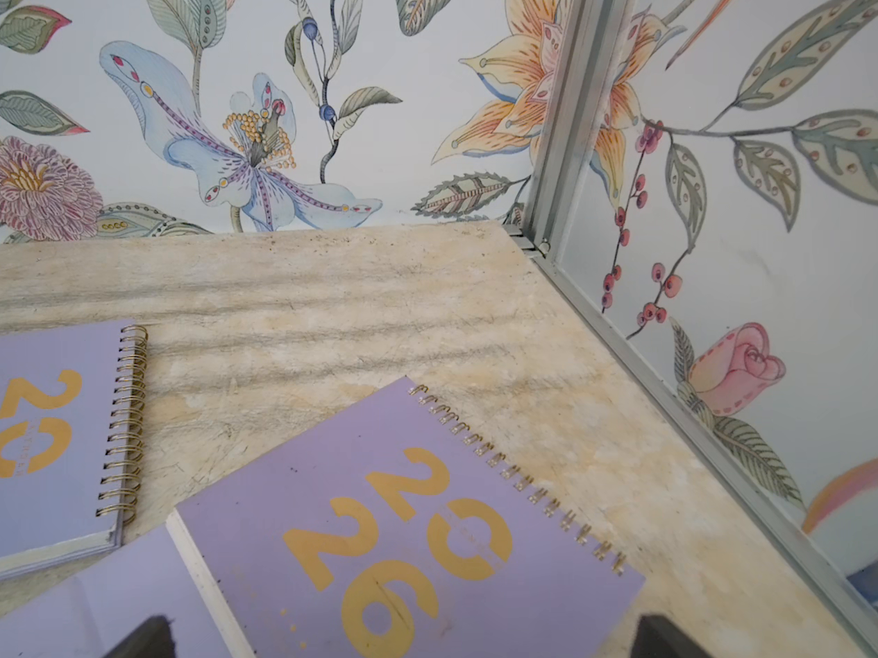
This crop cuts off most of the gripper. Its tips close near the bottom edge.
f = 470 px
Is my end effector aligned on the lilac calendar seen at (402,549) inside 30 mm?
Nope
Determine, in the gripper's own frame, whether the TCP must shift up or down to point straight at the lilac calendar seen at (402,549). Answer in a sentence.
In the end effector's frame, pointing straight at the lilac calendar seen at (402,549) requires the gripper to move down.
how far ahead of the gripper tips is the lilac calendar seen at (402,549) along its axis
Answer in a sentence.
The lilac calendar seen at (402,549) is 87 mm ahead.
